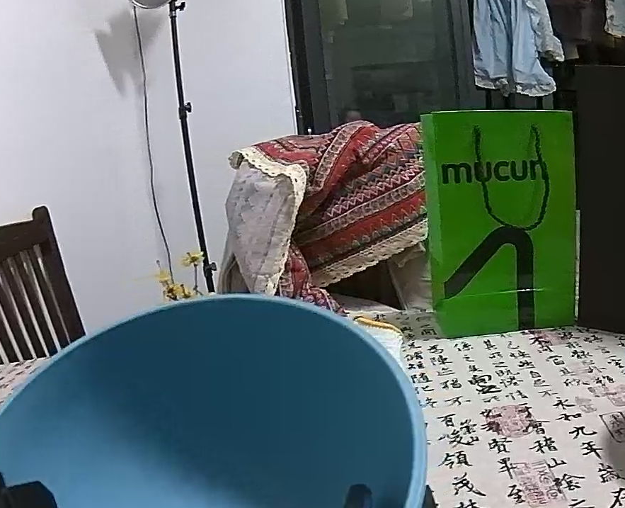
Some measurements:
what depth is the spot at (235, 409) at
(in cm) Leave out the unit.
19.5

distance from the spot at (441, 441) to the spot at (323, 356)? (in cm) Leave out the unit.
29.9

Out of the spot at (427, 175) and the spot at (374, 31), which one is the farther away?
spot at (374, 31)

Could you figure out which of the spot at (83, 235) and the spot at (441, 441) is farther away?
spot at (83, 235)

which is nearer, the spot at (323, 356) or the spot at (52, 52)
spot at (323, 356)

What distance separates the spot at (374, 31) from the spot at (235, 409)? (in cm) Leave out the unit.
212.8

